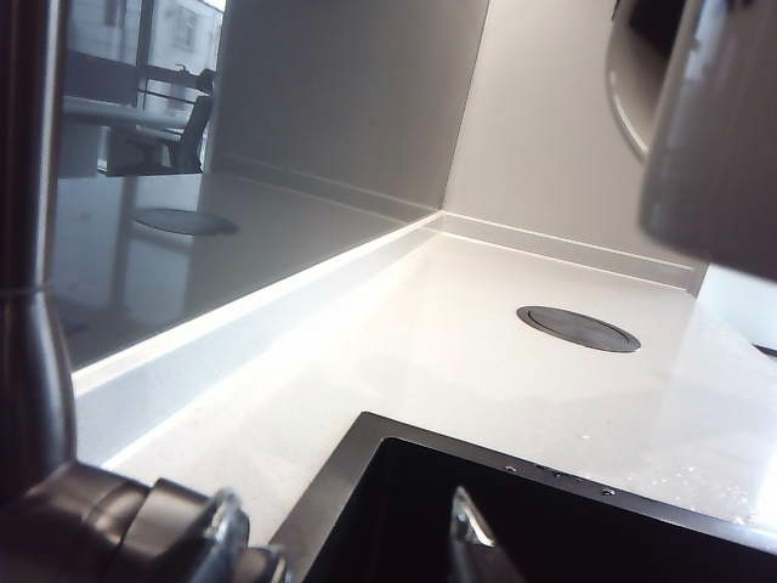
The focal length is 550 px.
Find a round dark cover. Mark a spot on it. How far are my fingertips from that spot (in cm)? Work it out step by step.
Where the fingertips would meet: pixel (344, 513), depth ≈ 9.5 cm
Round dark cover: pixel (578, 329), depth ≈ 76.5 cm
Ahead = object depth − fingertip depth = 76.5 − 9.5 = 67.0 cm
Right of the fingertips ≈ 25.8 cm
Down from the fingertips ≈ 1.3 cm
Straight-line distance = √(ahead² + right² + down²) = √(67.0² + 25.8² + 1.3²) = 71.8 cm
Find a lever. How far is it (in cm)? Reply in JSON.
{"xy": [134, 521], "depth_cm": 14.6}
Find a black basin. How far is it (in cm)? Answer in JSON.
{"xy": [570, 535], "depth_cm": 36.4}
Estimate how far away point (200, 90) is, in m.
0.359
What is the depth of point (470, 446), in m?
0.394
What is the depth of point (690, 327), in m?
0.906
